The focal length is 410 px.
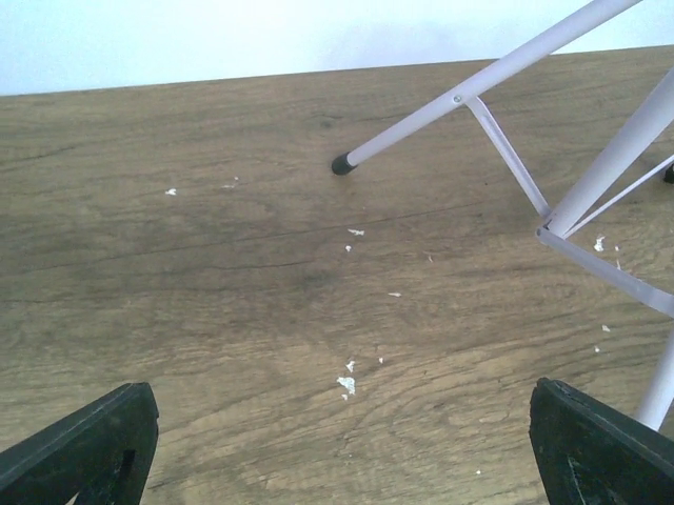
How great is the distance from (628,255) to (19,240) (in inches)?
22.17

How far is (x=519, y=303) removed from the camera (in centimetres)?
35.9

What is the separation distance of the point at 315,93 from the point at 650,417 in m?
0.431

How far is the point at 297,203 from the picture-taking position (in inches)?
15.79

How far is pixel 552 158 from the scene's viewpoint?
17.63 inches

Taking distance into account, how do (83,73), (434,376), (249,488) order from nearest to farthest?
(249,488)
(434,376)
(83,73)

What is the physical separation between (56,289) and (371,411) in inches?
11.03

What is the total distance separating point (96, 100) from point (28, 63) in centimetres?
6.9

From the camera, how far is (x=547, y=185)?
1.403 ft

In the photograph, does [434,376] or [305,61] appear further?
[305,61]

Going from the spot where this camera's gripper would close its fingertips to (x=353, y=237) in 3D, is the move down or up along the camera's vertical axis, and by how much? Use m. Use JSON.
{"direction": "up", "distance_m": 0.052}

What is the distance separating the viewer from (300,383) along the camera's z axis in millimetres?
316

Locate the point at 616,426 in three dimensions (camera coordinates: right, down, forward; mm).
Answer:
(46, 28, 68)

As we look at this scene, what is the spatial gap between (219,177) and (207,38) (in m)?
0.165

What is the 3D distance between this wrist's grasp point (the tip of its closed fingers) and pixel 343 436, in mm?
226

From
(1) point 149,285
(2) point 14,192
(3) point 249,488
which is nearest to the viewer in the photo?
(3) point 249,488

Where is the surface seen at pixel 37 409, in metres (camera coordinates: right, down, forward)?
(-0.222, 0.112, 0.298)

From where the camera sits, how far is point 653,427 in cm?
24.4

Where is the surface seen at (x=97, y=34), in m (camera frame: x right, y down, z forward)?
(-0.253, -0.231, 0.423)

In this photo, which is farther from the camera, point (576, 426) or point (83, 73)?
point (83, 73)

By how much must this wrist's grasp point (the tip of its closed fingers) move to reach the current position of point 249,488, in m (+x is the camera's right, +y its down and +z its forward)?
(-0.064, 0.124, 0.184)

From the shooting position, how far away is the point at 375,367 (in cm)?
32.5

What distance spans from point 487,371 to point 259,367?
18.0cm

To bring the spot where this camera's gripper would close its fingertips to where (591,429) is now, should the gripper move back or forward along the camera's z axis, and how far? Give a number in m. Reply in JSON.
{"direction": "back", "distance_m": 0.023}

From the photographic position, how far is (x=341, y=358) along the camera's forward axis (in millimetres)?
328

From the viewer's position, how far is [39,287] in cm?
34.5

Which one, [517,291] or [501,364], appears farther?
[517,291]
